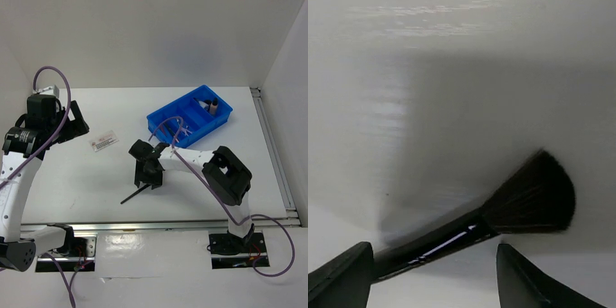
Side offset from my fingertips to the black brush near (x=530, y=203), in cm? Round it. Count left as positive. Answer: -4
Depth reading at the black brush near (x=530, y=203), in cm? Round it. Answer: 13
